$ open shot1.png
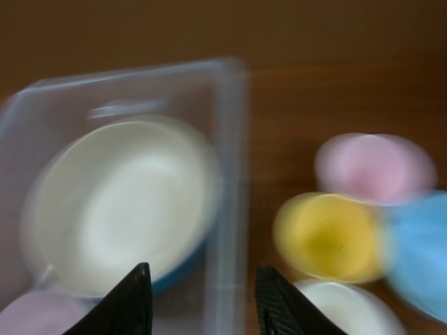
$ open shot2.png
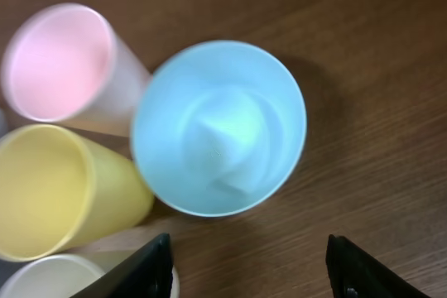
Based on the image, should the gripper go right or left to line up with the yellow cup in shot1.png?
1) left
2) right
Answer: 2
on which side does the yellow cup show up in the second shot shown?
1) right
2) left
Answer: 2
